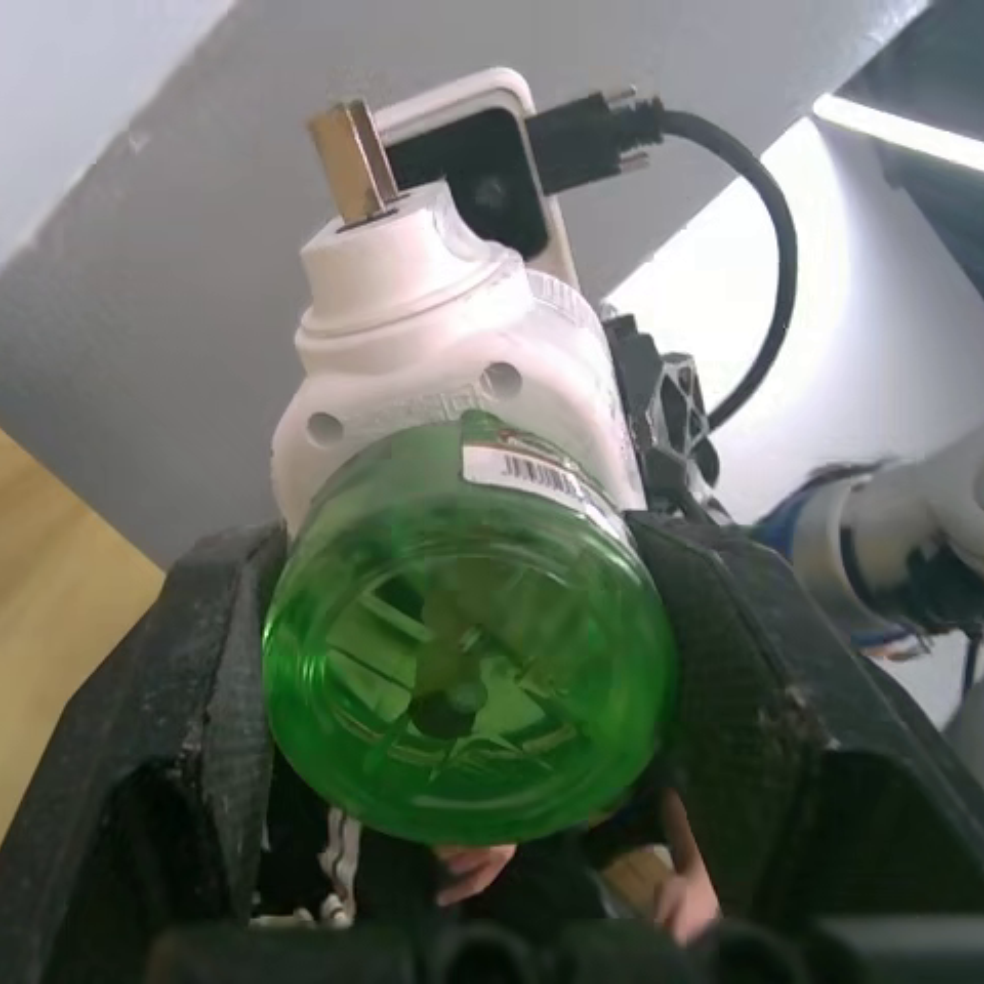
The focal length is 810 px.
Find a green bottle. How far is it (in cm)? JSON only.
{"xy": [470, 646], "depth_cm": 8.2}
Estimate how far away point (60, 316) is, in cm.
66.7
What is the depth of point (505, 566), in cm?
7.7
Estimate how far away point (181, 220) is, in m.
0.645
